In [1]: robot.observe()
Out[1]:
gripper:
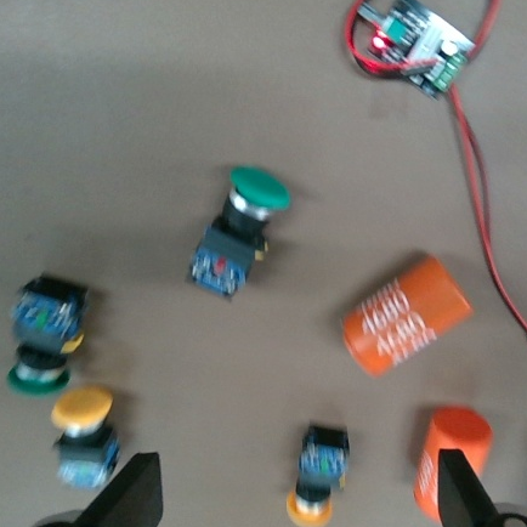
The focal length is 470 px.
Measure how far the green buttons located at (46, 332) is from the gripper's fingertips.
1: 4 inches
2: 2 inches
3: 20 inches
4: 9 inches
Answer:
4
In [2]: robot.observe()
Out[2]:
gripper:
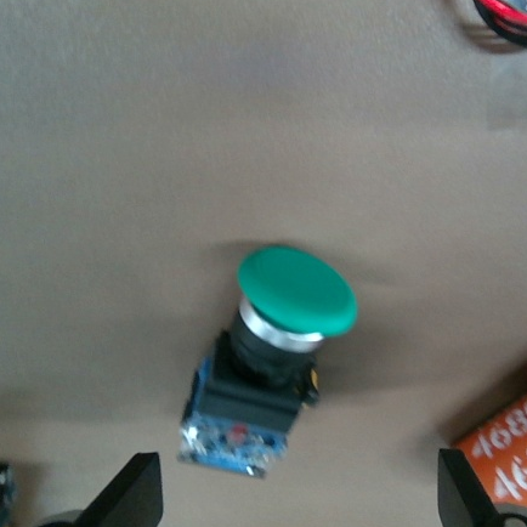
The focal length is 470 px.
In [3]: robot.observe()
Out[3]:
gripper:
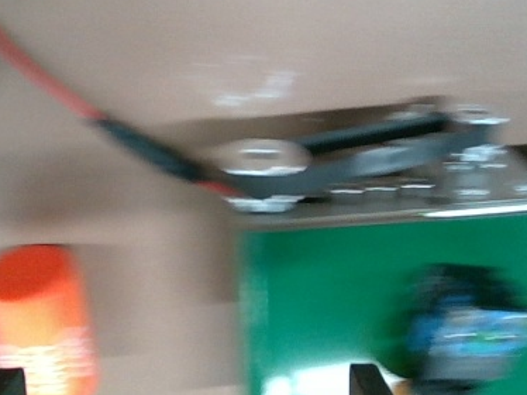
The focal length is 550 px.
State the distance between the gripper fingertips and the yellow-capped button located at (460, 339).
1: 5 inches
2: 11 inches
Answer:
1
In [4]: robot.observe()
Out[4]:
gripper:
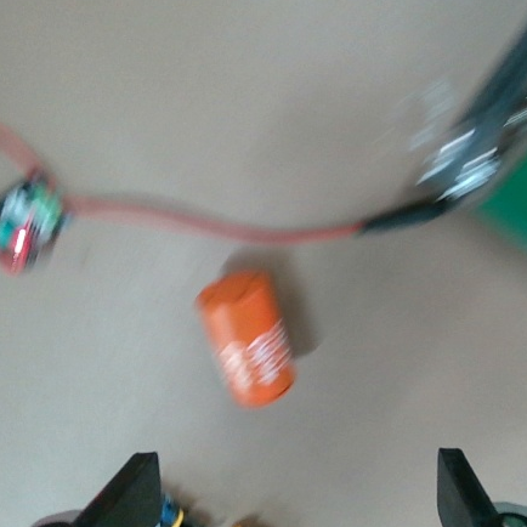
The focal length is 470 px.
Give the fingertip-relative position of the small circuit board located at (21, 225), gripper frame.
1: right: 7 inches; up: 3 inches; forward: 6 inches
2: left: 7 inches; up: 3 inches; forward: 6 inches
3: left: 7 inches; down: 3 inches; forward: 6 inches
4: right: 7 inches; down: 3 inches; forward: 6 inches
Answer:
2
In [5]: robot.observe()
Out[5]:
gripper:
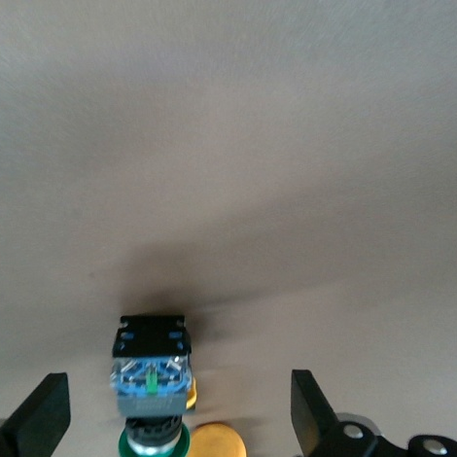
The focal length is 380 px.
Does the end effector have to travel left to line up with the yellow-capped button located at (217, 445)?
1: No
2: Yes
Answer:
1
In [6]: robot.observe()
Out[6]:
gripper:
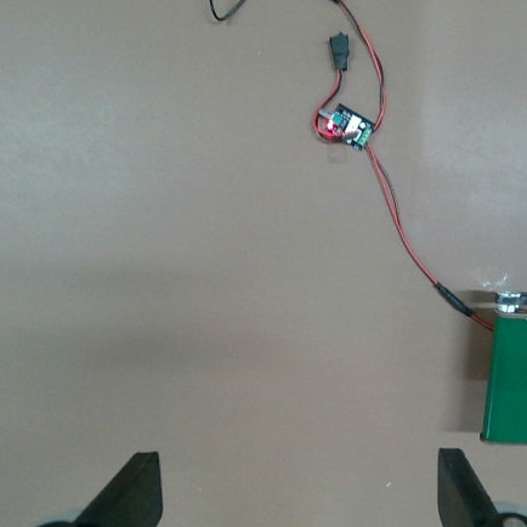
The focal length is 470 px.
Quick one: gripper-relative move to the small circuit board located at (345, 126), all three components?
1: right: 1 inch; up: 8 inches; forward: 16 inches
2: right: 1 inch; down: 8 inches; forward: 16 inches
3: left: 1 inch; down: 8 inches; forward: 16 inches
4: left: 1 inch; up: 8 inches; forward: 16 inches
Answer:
1
